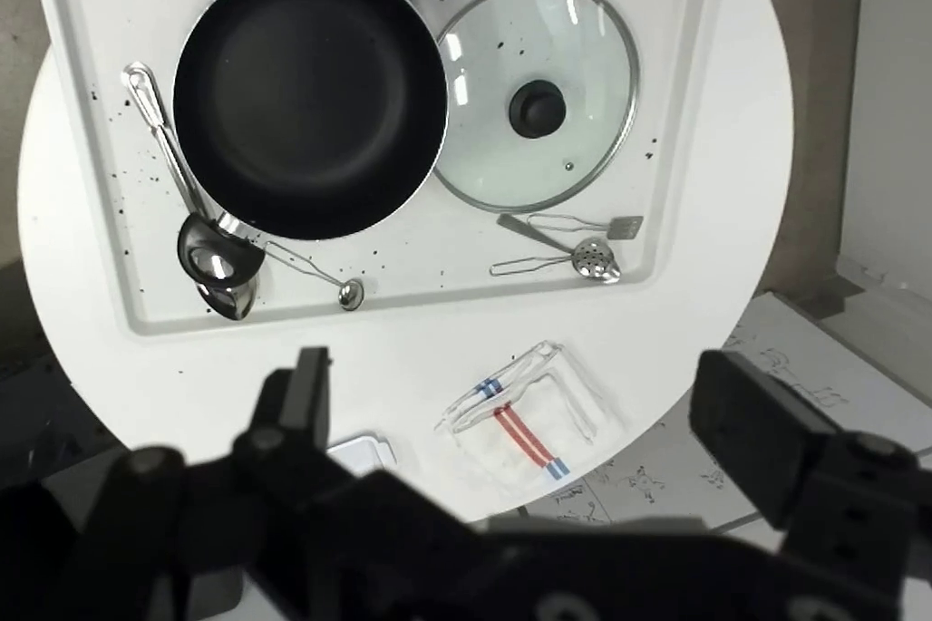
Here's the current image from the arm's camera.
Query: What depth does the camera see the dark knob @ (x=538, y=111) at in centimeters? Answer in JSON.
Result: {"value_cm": 69.4}
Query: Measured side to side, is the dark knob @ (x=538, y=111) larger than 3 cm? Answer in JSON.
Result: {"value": true}
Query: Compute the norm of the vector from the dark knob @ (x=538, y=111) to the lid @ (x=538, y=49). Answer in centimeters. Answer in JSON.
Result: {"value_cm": 6.4}
